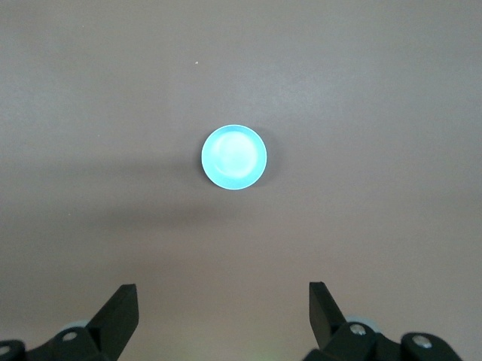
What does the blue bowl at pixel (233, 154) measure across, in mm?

123 millimetres

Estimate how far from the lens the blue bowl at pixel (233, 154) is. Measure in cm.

57.1 centimetres

